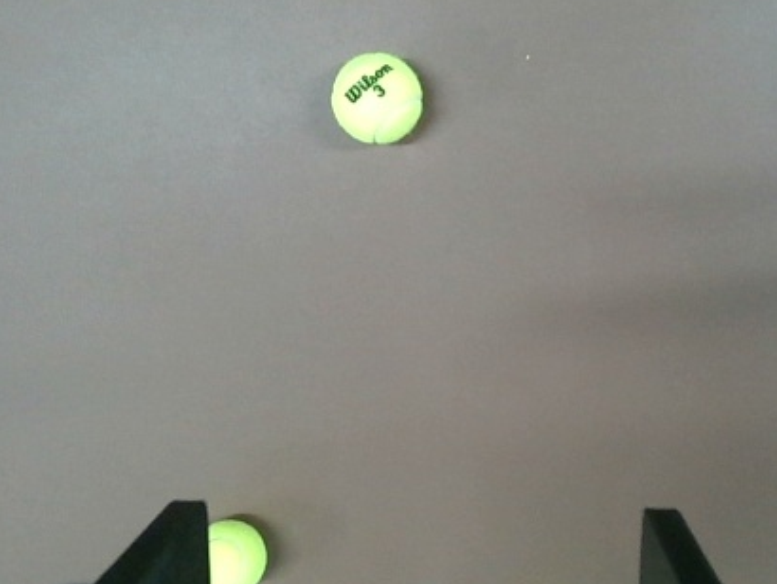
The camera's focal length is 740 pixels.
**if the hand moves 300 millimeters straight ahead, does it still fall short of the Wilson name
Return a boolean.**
true

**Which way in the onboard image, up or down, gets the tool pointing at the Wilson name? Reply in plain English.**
Seen from the hand camera, aiming at the Wilson name calls for a shift up.

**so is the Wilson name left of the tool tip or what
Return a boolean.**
true

